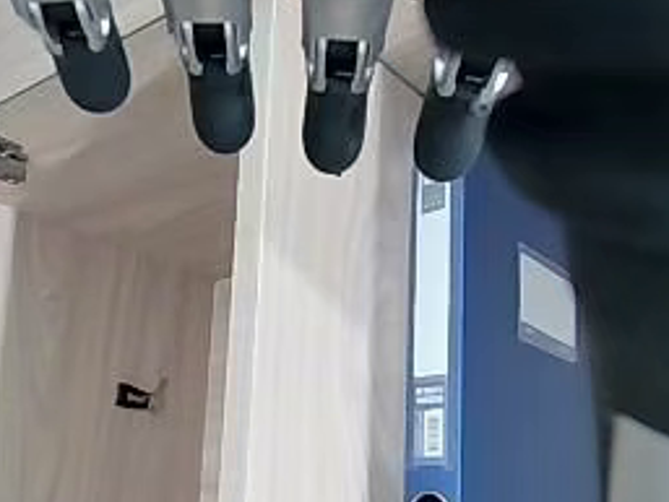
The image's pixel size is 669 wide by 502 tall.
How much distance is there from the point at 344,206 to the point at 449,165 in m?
0.25

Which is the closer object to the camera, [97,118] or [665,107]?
[665,107]

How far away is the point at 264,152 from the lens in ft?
1.24

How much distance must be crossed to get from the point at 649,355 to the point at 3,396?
66.2cm

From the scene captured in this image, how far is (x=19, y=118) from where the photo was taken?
53.3 cm

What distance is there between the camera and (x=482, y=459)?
0.42 meters

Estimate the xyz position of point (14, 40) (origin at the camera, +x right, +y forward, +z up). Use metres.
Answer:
(-0.179, 0.462, 0.116)

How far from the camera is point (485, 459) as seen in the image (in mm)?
427

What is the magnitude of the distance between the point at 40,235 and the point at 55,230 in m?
0.02

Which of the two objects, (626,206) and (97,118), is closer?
(626,206)

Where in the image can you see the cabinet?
(311,482)

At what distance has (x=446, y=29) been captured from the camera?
2.78 inches

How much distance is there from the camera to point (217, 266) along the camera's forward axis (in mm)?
791

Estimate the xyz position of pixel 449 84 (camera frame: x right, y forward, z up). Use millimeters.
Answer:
(20, 159, 30)

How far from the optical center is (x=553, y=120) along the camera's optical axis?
0.219ft

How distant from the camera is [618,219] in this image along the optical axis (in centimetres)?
6.6

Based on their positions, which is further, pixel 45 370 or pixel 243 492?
pixel 45 370

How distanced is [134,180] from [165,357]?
9.05 inches
